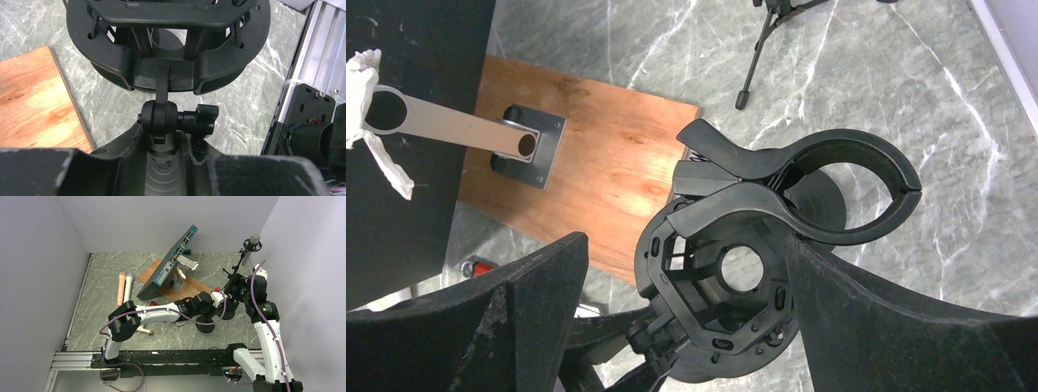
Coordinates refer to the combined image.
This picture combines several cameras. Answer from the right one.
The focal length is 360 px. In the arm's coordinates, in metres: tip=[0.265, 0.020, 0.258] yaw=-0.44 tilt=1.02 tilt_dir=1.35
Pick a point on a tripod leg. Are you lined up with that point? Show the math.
Tripod leg: at (761, 44)
Going straight down, the gripper lands at: (697, 238)
Offset right in the picture ≈ 0.000 m
Offset up in the picture ≈ 0.197 m
Picture right, in the arm's axes = (cos(yaw), sin(yaw)) = (cos(-0.44), sin(-0.44)) = (0.905, -0.426)
Picture up, in the arm's axes = (-sin(yaw), cos(yaw)) = (0.426, 0.905)
Move = offset right × picture right + offset up × picture up = 0.000 × (0.905, -0.426) + 0.197 × (0.426, 0.905) = (0.084, 0.178) m
New position = tip + move = (0.265, 0.020) + (0.084, 0.178) = (0.349, 0.198) m
Length of the move = √(0.084² + 0.178²) = 0.197 m
Lined up (within 0.02 m)? 0.197 ≥ 0.02, so no
